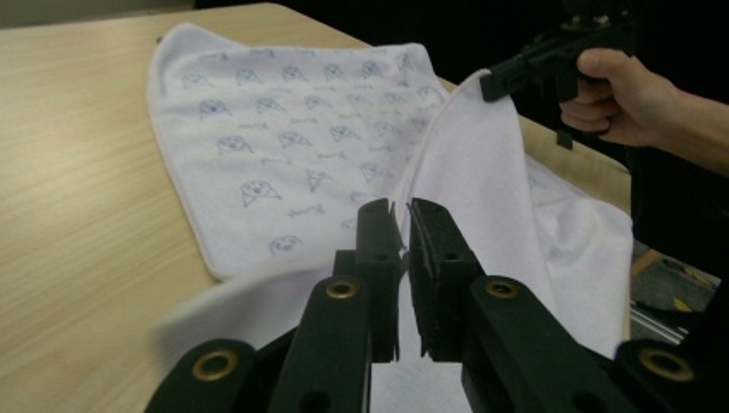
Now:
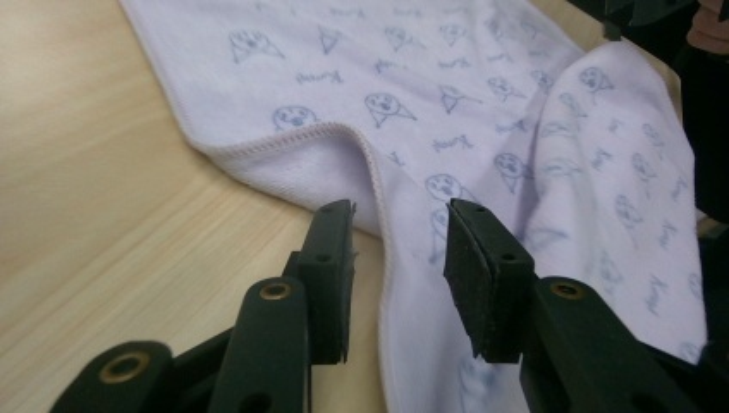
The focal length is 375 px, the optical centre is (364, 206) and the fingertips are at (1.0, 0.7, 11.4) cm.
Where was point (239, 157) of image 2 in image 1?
[246, 279]
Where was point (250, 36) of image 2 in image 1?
[256, 185]
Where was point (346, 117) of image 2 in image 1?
[326, 241]
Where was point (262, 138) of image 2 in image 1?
[262, 263]
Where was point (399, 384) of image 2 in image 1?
out of view
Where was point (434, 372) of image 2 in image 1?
out of view
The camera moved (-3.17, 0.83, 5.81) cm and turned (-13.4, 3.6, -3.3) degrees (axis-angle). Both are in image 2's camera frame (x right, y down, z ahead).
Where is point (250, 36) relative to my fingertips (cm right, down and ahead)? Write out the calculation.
Match in image 1: (256, 185)
Lens distortion: small
With the camera's turn undone = (256, 185) rotated by (13.4, -3.6, 3.3) degrees = (229, 85)
Shift in y = 85 - 36 = 49 px
Pixels from centre = 85 - 206 = -121 px
Depth = (focal length × move down - pixels from centre × move ahead) / shift = (375 × 0.83 - (-121) × 5.81) / 49 = (311.25 - (-703.01)) / 49 = 1014.26 / 49 = 20.7 cm
Right of the camera ≈ -6.4 cm
Down from the camera ≈ -9.4 cm
From the fingertips = (right, down, depth) - fingertips = (-6.4, -9.4, 20.7) - (1.0, 0.7, 11.4) = (-7.4, -10.1, 9.3) cm
Between the fingers? no
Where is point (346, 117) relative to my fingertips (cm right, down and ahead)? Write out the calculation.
Match in image 1: (326, 241)
Lens distortion: small
With the camera's turn undone = (326, 241) rotated by (13.4, -3.6, 3.3) degrees = (302, 150)
Shift in x = 302 - 346 = -44 px
Pixels from centre = 302 - 364 = -62 px
Depth = (focal length × move right - pixels from centre × move ahead) / shift = (375 × (-3.17) - (-62) × 5.81) / (-44) = (-1188.75 - (-360.22)) / (-44) = -828.53 / (-44) = 18.8 cm
Right of the camera = (x - centre x) × depth / focal length = (346 - 364) × 18.8 / 375 = -0.9 cm
Down from the camera = (y - centre y) × depth / focal length = (117 - 206) × 18.8 / 375 = -4.5 cm
From the fingertips = (right, down, depth) - fingertips = (-0.9, -4.5, 18.8) - (1.0, 0.7, 11.4) = (-1.9, -5.2, 7.4) cm
Between the fingers? no
